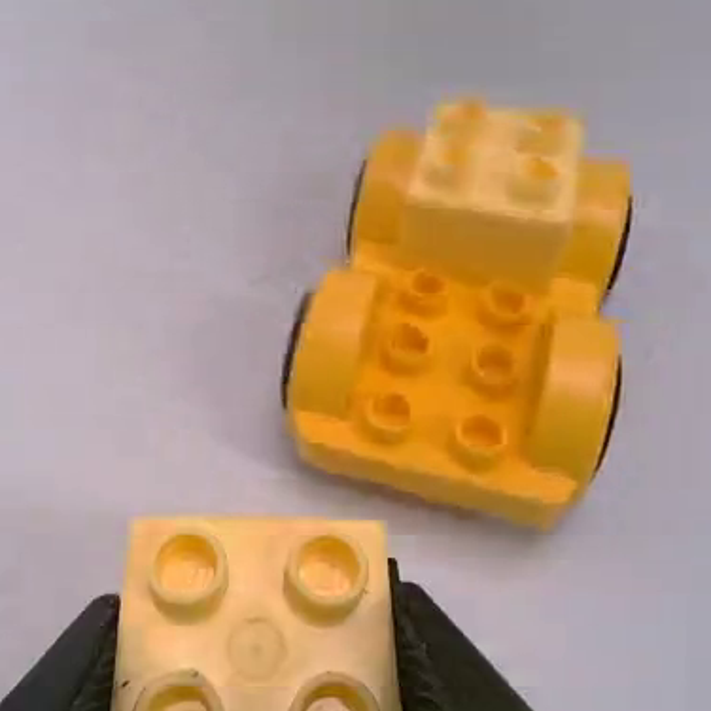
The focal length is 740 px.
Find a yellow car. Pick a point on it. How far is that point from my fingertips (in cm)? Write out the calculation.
Where the fingertips would meet: pixel (256, 629), depth ≈ 9.5 cm
Yellow car: pixel (452, 358), depth ≈ 14.4 cm
Forward = object depth - fingertip depth = 14.4 - 9.5 = 4.9 cm
Right of the fingertips ≈ 3.8 cm
Down from the fingertips ≈ -3.5 cm
Total distance = √(forward² + right² + down²) = √(4.9² + 3.8² + (-3.5)²) = 7.1 cm
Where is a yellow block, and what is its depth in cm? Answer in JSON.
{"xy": [256, 666], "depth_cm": 8.1}
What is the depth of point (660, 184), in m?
0.20
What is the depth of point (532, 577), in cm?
13.8
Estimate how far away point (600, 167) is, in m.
0.16
